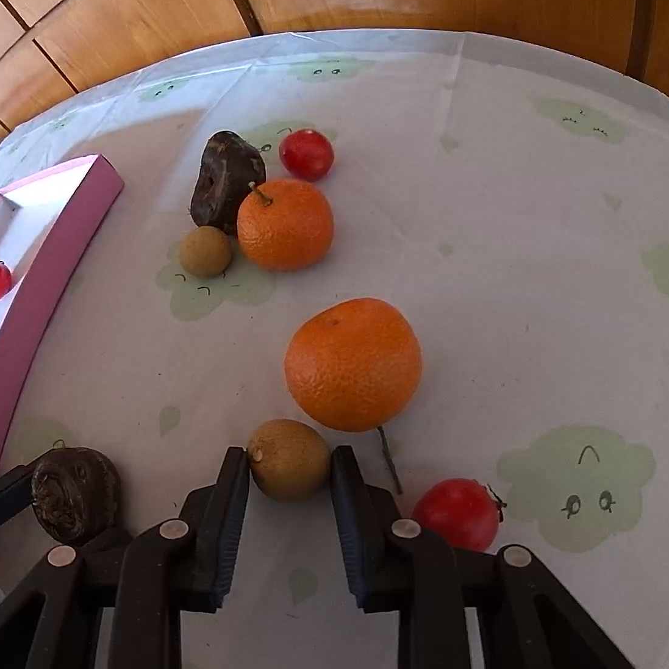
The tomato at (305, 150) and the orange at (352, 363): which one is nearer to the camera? Should be the orange.
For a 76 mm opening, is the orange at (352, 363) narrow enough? yes
